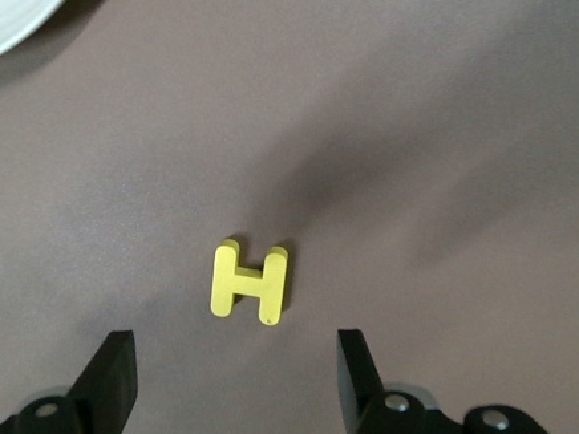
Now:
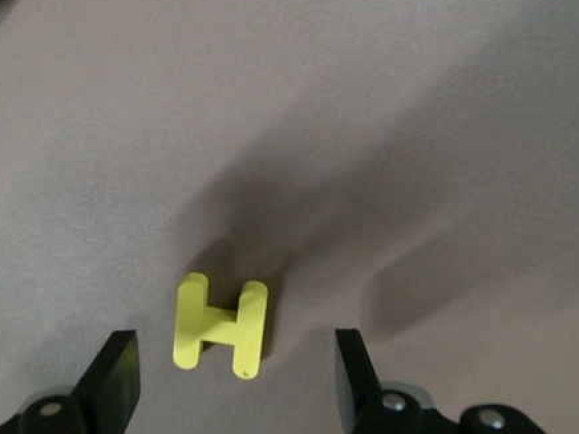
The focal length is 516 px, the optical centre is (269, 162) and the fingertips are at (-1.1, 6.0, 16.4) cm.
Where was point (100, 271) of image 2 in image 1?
[152, 237]
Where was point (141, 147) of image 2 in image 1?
[187, 137]
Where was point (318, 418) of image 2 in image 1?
[327, 360]
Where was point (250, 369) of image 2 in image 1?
[273, 317]
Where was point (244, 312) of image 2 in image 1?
[268, 271]
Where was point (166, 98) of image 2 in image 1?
[208, 98]
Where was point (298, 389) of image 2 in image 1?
[311, 336]
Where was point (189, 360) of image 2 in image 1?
[223, 309]
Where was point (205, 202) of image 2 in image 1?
[238, 182]
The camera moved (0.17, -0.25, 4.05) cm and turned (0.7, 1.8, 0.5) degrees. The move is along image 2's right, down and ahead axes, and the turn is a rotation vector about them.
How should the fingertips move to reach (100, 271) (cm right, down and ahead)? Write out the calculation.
Match in image 1: (152, 237)
Lens distortion: small
With the camera's turn undone = (152, 237) rotated by (-0.7, -1.8, -0.5) degrees = (135, 245)
Parallax in x = 135 − 100 = 35 px
Pixels from centre = 135 − 269 = -134 px
Depth = (focal length × move right − pixels from centre × move ahead) ÷ parallax = (516 × 0.17 − (-134) × 4.05) ÷ 35 = (87.72 − (-542.7)) ÷ 35 = 630.42 ÷ 35 = 18.0 cm
Right of the camera = (x − centre x) × depth ÷ focal length = (100 − 269) × 18.0 ÷ 516 = -5.9 cm
Down from the camera = (y − centre y) × depth ÷ focal length = (271 − 162) × 18.0 ÷ 516 = 3.8 cm
Offset = (right, down, depth) − fingertips = (-5.9, 3.8, 18.0) − (-1.1, 6.0, 16.4) = (-4.8, -2.2, 1.6) cm
Between the fingers? no
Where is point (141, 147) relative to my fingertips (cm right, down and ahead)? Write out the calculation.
Match in image 1: (187, 137)
Lens distortion: small
With the camera's turn undone = (187, 137) rotated by (-0.7, -1.8, -0.5) degrees = (170, 144)
Parallax in x = 170 − 141 = 29 px
Pixels from centre = 170 − 269 = -99 px
Depth = (focal length × move right − pixels from centre × move ahead) ÷ parallax = (516 × 0.17 − (-99) × 4.05) ÷ 29 = (87.72 − (-400.95)) ÷ 29 = 488.67 ÷ 29 = 16.9 cm
Right of the camera = (x − centre x) × depth ÷ focal length = (141 − 269) × 16.9 ÷ 516 = -4.2 cm
Down from the camera = (y − centre y) × depth ÷ focal length = (147 − 162) × 16.9 ÷ 516 = -0.5 cm
Offset = (right, down, depth) − fingertips = (-4.2, -0.5, 16.9) − (-1.1, 6.0, 16.4) = (-3.1, -6.5, 0.5) cm
Between the fingers? no
